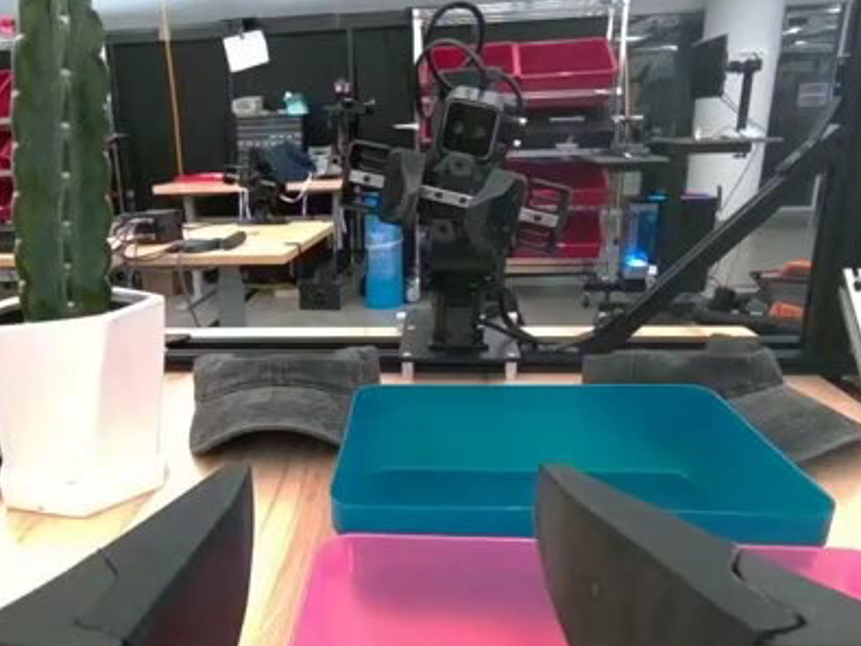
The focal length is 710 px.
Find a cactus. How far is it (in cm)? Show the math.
Pixel: (59, 66)
Edges: (14, 149), (105, 149)
Size in pixels = 105 - 14 = 91 px
Actual size ≈ 5.9 cm
Distance from the camera = focal length × actual size / size in pixels = 710 × 5.9 / 91 = 46.0 cm
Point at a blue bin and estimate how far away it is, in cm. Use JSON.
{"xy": [447, 444], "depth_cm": 54.0}
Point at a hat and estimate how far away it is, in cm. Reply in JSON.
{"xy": [733, 367], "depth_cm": 63.6}
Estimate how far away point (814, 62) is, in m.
3.487
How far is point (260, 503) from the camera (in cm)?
51.6
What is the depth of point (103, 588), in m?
0.066
